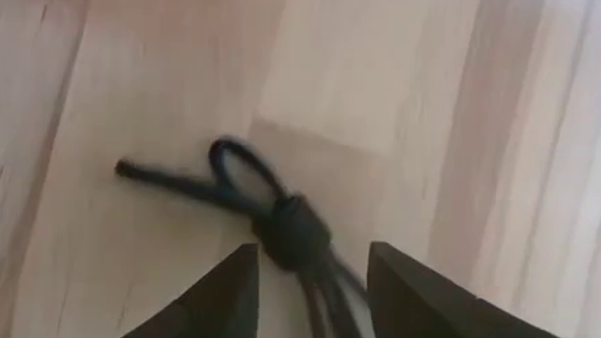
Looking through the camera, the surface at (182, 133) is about 11.2 centimeters away.
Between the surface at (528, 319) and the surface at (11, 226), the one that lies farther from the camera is the surface at (528, 319).
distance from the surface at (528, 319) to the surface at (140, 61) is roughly 16.2 centimeters
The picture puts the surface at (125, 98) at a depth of 10.6 centimeters.
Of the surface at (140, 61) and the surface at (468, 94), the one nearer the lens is the surface at (140, 61).
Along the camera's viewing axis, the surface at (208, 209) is 11.5 centimeters out.
